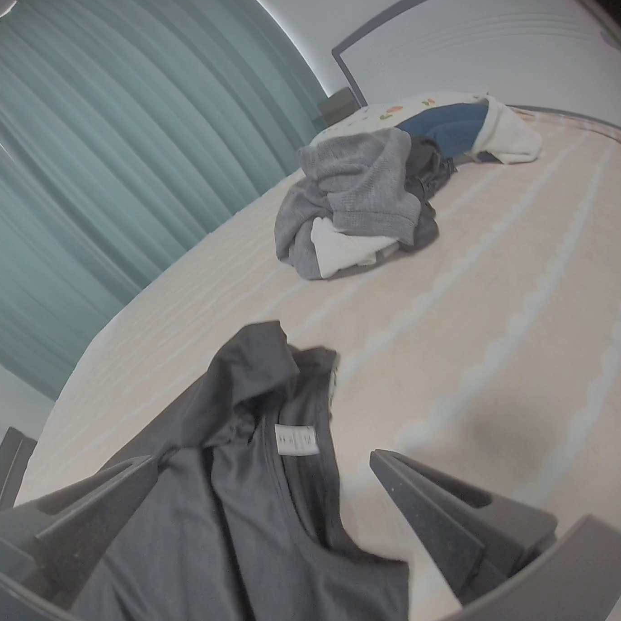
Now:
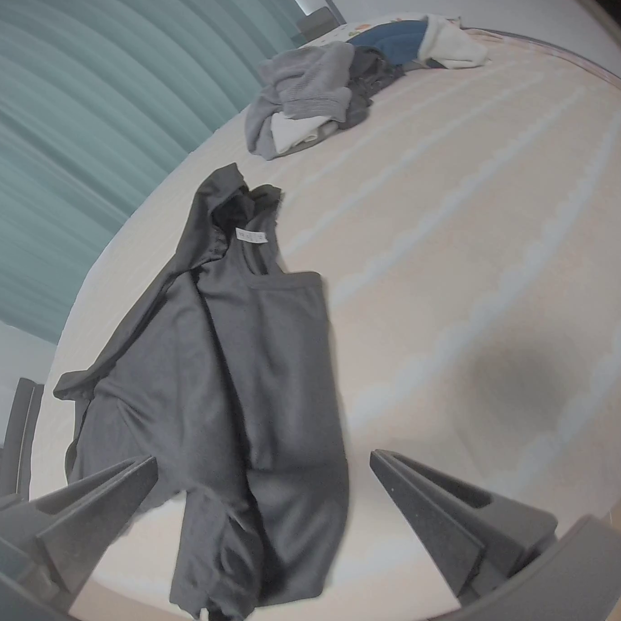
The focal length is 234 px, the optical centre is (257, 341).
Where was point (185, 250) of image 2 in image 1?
[196, 426]
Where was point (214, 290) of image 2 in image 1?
[237, 506]
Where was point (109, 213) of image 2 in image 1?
[121, 282]
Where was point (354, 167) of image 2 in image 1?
[441, 333]
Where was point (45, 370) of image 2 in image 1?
[37, 425]
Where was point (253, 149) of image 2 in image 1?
[284, 257]
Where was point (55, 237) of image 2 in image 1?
[66, 296]
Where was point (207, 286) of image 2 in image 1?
[227, 490]
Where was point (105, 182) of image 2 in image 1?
[122, 250]
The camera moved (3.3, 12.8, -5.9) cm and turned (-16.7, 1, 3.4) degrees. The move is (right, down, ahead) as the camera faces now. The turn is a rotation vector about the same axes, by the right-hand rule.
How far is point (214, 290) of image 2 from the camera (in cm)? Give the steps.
In image 1: (237, 506)
Lens distortion: too large to triangulate
Estimated depth ≈ 24.3 cm
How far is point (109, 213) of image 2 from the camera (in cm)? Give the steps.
In image 1: (121, 282)
Lens distortion: too large to triangulate
Estimated depth ≈ 128.5 cm
